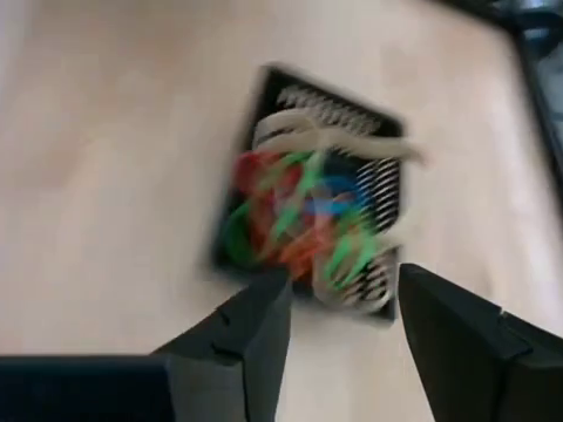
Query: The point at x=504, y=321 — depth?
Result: 6.7 cm
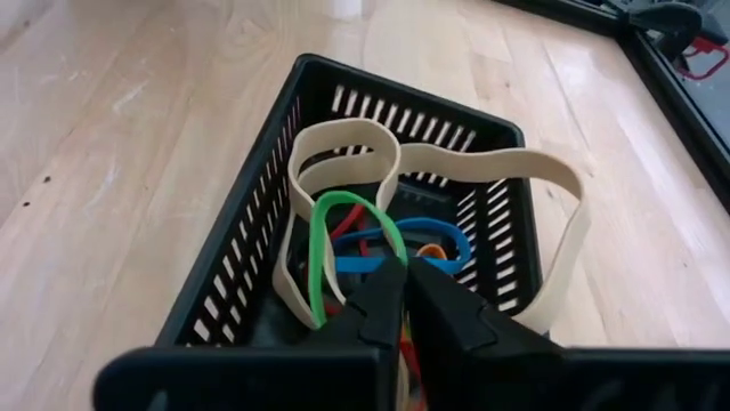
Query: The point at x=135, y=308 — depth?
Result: 14.2 cm
